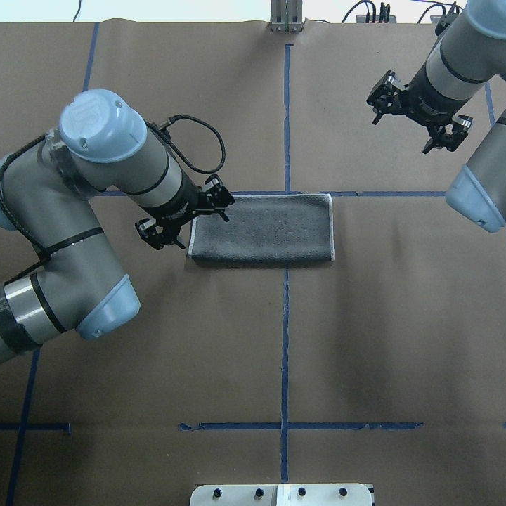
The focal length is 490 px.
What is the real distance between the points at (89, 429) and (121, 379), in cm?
8.5
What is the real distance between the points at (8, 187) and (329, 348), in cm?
50.6
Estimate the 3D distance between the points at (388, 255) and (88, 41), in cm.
75.7
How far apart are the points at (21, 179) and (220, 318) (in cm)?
38.5
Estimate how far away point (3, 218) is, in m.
0.537
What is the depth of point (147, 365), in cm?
78.9
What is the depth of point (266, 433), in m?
0.752
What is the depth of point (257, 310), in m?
0.821
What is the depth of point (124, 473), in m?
0.731
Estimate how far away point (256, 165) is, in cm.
92.1
